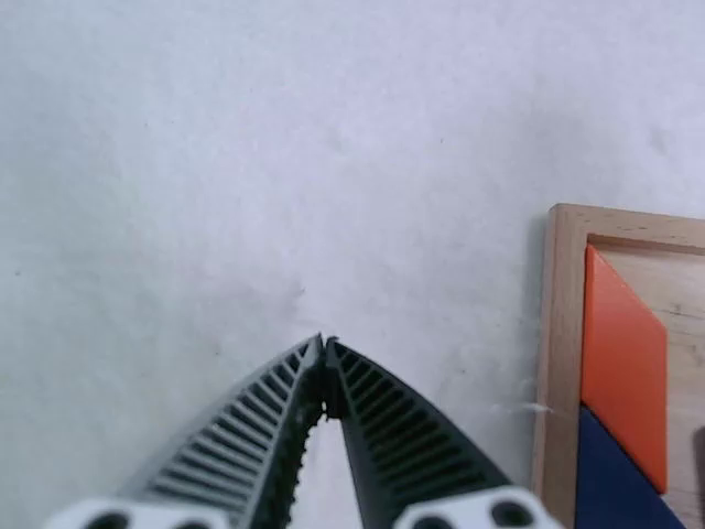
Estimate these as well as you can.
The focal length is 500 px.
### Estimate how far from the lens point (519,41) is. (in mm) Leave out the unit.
181

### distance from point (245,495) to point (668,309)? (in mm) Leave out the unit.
144

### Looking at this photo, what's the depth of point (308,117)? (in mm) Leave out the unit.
174

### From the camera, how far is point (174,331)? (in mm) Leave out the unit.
157

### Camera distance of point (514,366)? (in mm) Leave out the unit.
156

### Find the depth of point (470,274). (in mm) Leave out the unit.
162

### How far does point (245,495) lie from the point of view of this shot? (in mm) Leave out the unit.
83

